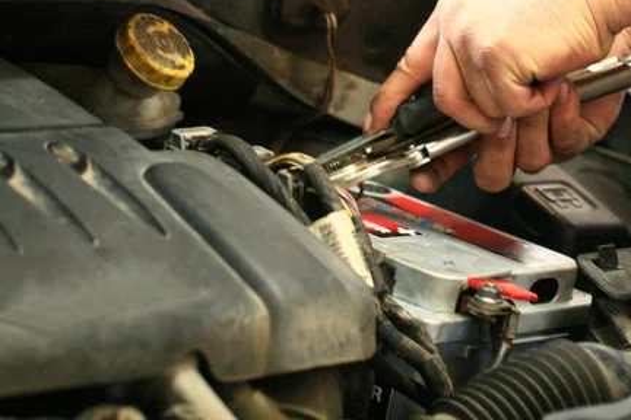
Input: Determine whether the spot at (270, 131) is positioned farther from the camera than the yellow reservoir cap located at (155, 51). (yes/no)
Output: yes
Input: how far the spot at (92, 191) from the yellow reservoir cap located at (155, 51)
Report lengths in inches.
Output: As the crow flies, the spot at (92, 191) to the yellow reservoir cap located at (155, 51) is 7.3 in.
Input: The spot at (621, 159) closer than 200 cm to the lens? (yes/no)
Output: yes
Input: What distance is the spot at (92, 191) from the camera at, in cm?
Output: The distance from the camera to the spot at (92, 191) is 78.1 cm.
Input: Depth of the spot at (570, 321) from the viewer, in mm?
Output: The distance from the camera to the spot at (570, 321) is 951 mm.
